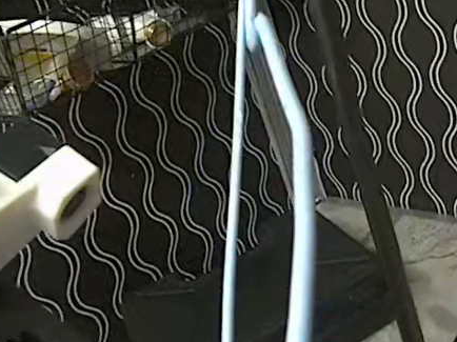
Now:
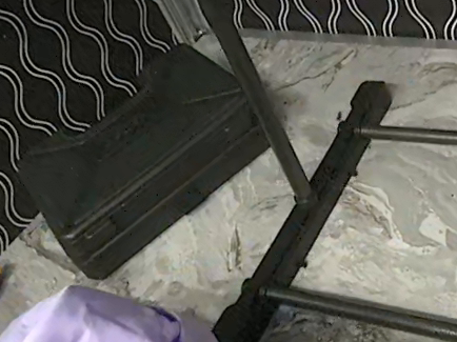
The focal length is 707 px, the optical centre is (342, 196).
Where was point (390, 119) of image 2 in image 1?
out of view
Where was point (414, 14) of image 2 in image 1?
out of view
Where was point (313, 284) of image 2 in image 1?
out of view
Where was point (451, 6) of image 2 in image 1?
out of view
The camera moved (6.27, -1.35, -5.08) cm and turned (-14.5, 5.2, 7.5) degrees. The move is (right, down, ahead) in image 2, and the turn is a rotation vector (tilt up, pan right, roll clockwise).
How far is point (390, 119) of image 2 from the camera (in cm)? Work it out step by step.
In image 1: out of view, so can't triangulate
Estimated depth ≈ 72.2 cm
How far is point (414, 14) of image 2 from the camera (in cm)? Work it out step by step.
In image 1: out of view, so can't triangulate
Estimated depth ≈ 79.9 cm
